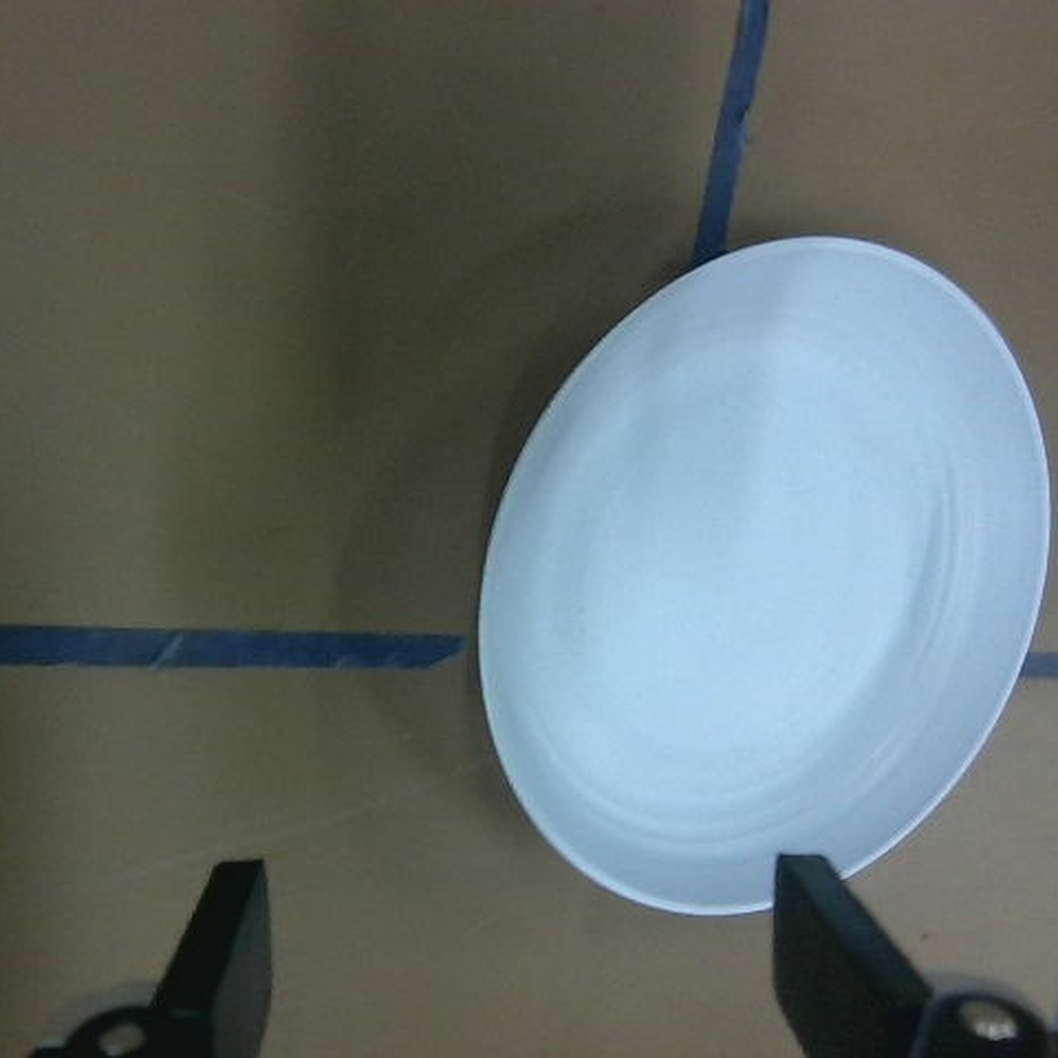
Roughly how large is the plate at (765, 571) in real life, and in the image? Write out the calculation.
Actual span ≈ 20.6 cm
Edge pixels: (645, 903), (883, 246)
Span in the image = √((883 − 645)² + (903 − 246)²) = 699 px
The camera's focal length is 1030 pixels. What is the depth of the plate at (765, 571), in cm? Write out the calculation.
Depth = focal length × actual span / span in the image = 1030 × 20.6 / 699 = 30.4 cm
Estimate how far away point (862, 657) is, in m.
0.340
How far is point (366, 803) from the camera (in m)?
0.299
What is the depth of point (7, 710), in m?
0.255
